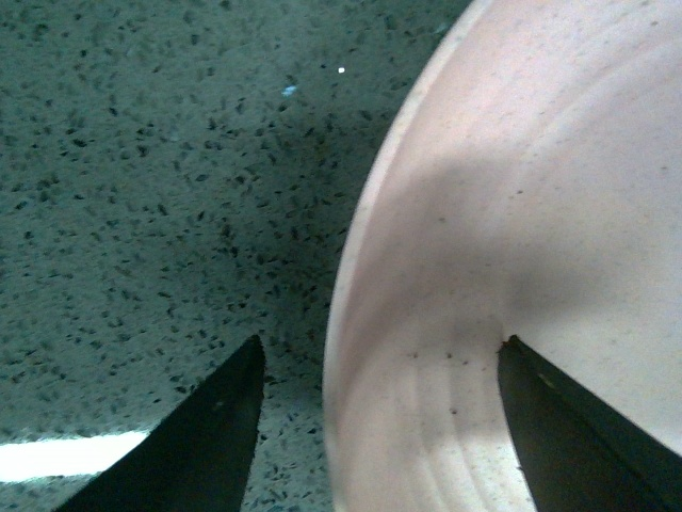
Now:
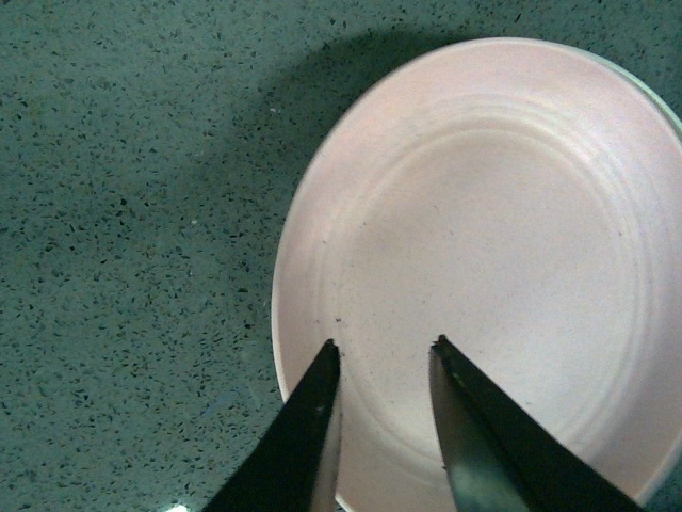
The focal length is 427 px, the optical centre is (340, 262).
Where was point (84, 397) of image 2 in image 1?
out of view
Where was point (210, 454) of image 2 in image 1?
out of view
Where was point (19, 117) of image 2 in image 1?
out of view
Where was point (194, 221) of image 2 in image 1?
out of view
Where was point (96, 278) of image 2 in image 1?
out of view
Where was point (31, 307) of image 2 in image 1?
out of view
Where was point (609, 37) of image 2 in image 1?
out of view
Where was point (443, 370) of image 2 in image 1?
on the gripper
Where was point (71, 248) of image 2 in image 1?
out of view
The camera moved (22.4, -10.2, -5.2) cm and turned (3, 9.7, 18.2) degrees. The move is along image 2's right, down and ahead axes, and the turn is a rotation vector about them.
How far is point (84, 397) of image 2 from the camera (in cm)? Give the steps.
Same point in image 1: out of view, so can't triangulate
Depth by eye ≈ 17.9 cm
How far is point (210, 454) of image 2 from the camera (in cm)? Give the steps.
Same point in image 1: out of view, so can't triangulate
Depth by eye ≈ 19.0 cm
